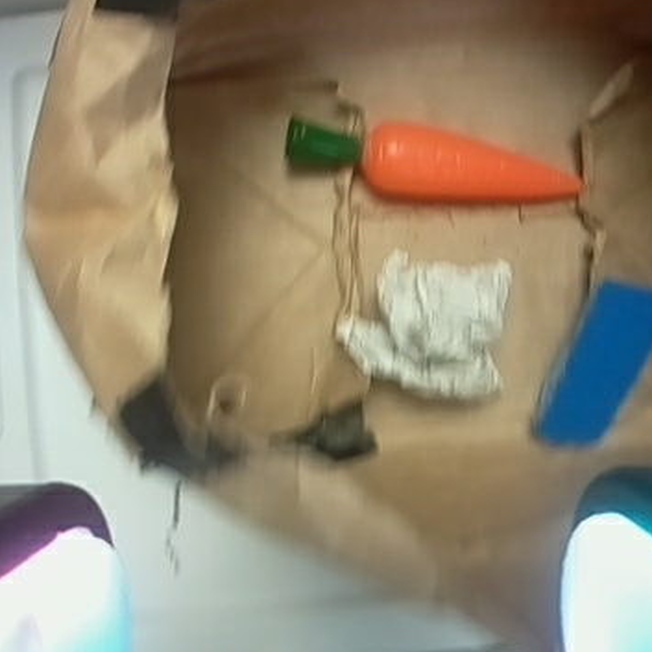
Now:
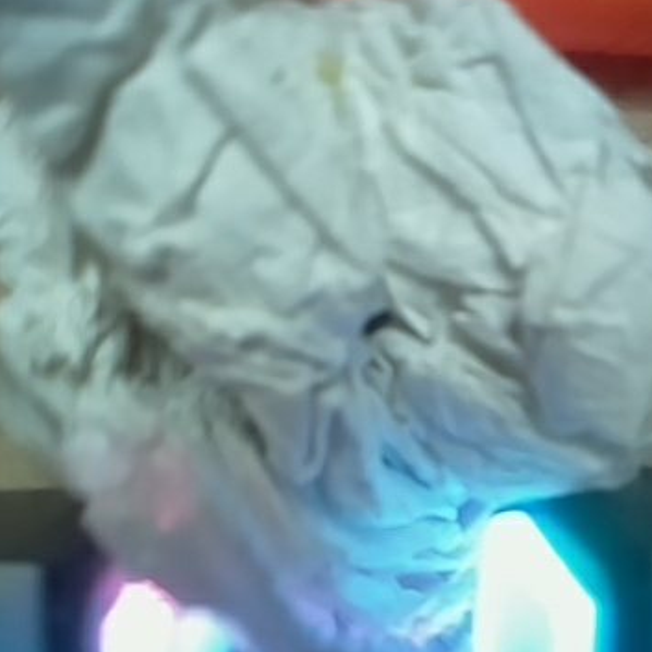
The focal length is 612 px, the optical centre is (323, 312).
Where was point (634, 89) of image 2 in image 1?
[501, 199]
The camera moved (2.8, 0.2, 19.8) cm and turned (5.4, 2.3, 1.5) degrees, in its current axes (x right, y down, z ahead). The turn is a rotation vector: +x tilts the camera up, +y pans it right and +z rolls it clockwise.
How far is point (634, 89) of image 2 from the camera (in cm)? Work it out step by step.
Match in image 1: (501, 199)
Lens distortion: too large to triangulate
Estimated depth ≈ 7.3 cm
